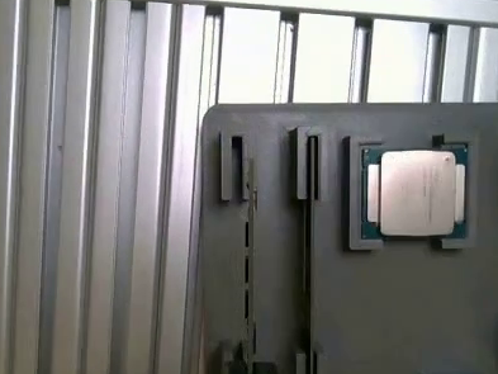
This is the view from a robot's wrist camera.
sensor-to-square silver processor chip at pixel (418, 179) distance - 25 cm.
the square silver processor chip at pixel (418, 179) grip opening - 4 cm.
